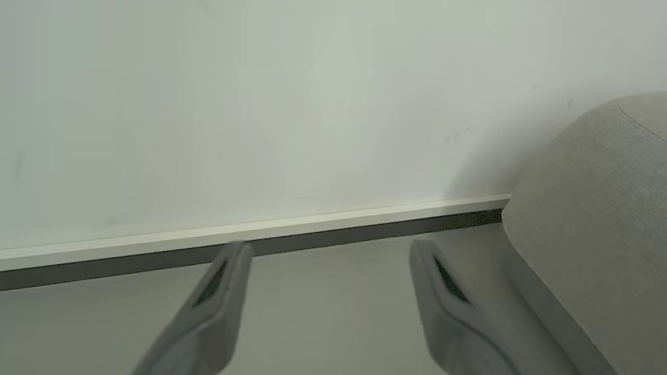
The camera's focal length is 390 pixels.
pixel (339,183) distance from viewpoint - 58 cm
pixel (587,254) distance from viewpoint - 46 cm
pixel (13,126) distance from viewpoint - 38 cm
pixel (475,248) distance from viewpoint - 70 cm
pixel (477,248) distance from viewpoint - 70 cm
